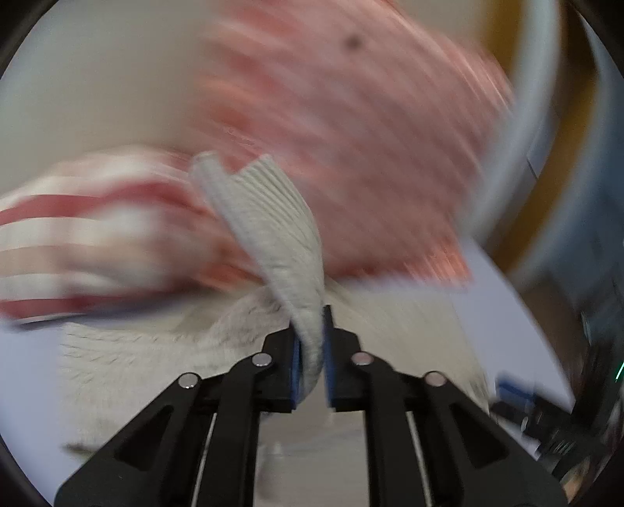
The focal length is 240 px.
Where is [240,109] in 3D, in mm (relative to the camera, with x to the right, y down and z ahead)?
(-67, -141, 192)

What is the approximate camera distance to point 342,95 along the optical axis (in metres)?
0.18

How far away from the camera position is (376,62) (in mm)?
165

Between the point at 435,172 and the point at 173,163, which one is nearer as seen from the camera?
the point at 173,163

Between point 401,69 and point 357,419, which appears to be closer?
point 401,69

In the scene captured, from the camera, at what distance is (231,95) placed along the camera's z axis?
0.612ft

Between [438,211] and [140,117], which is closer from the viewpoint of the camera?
[140,117]

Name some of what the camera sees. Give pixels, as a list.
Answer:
- red striped cloth (78,233)

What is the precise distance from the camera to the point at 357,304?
0.33 m

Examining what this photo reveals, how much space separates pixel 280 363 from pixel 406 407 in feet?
0.15

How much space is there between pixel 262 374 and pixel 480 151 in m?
0.38

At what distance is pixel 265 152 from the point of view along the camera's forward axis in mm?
213

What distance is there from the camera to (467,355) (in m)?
0.30

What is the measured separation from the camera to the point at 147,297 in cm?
22.1

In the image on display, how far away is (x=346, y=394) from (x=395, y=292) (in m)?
0.34

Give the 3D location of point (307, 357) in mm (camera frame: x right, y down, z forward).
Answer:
(-1, 40, 90)

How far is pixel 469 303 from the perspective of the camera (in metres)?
0.40

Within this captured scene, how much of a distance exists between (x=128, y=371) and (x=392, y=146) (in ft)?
1.22
